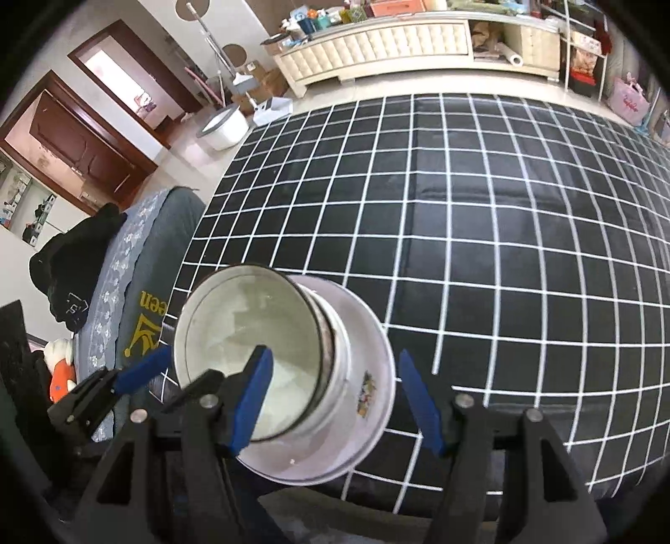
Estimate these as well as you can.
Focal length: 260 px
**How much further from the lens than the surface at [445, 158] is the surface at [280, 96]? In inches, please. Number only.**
45.0

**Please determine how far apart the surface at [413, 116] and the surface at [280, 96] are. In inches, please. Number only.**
62.9

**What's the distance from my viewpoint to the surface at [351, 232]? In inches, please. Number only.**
10.8

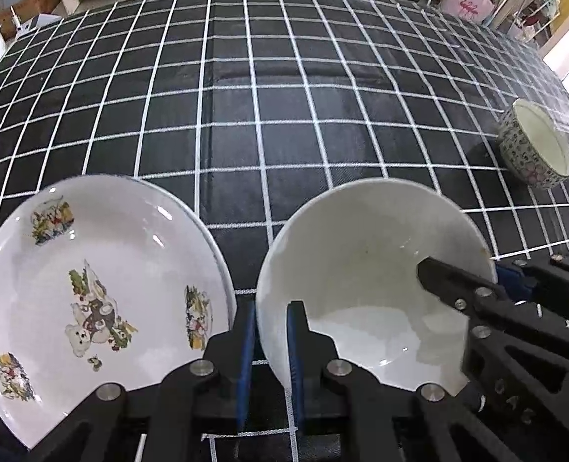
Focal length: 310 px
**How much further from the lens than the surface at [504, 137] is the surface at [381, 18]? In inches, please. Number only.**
4.0

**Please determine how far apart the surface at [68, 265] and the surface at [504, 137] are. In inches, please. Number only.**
15.6

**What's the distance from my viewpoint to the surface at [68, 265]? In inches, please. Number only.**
6.2

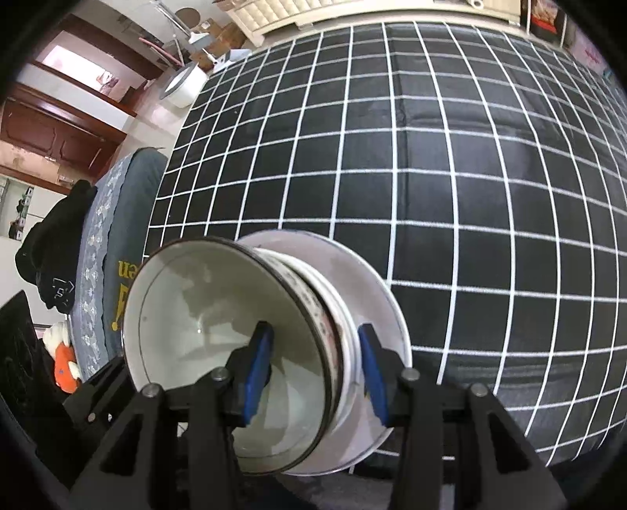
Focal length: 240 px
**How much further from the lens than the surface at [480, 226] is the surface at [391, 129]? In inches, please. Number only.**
1.5

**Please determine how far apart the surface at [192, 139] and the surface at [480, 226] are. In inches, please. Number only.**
15.3

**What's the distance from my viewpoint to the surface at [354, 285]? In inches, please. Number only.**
5.3

